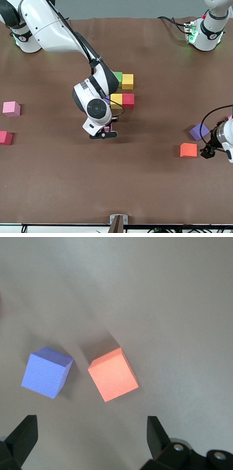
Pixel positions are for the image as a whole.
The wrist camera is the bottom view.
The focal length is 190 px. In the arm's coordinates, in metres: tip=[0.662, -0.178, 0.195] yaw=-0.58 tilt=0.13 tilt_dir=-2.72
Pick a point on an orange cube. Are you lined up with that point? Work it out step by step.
Orange cube: pixel (113, 374)
Where the gripper would land: (103, 377)
Offset right in the picture ≈ 0.016 m
Offset up in the picture ≈ 0.006 m
Picture right, in the arm's axes = (cos(yaw), sin(yaw)) = (cos(-0.58), sin(-0.58)) = (0.836, -0.548)
Picture up, in the arm's axes = (-sin(yaw), cos(yaw)) = (0.548, 0.836)
Move = offset right × picture right + offset up × picture up = 0.016 × (0.836, -0.548) + 0.006 × (0.548, 0.836) = (0.017, -0.004) m
New position = tip + move = (0.662, -0.178) + (0.017, -0.004) = (0.679, -0.182) m
Length of the move = √(0.017² + (-0.004)²) = 0.017 m
Lined up (within 0.02 m)? 0.017 < 0.02, so yes
